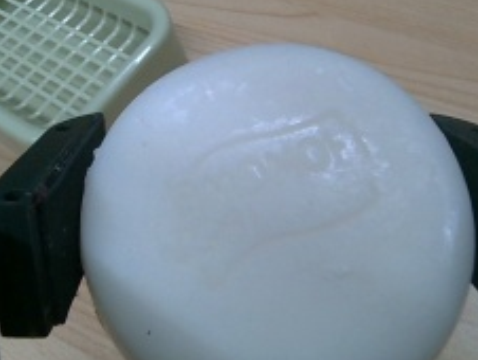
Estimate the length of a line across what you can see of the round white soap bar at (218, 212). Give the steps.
Real size ≈ 6.4 cm
Edge pixels: (83, 212), (470, 212)
Size in the image = 470 − 83 = 387 px
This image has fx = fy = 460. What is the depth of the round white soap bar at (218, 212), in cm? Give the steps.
Depth = focal length × real size / size in the image = 460 × 6.4 / 387 = 7.6 cm
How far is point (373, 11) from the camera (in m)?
0.227
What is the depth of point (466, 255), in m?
0.072
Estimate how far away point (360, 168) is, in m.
0.073
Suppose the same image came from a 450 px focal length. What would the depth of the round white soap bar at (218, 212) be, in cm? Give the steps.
Depth = focal length × real size / size in the image = 450 × 6.4 / 387 = 7.4 cm
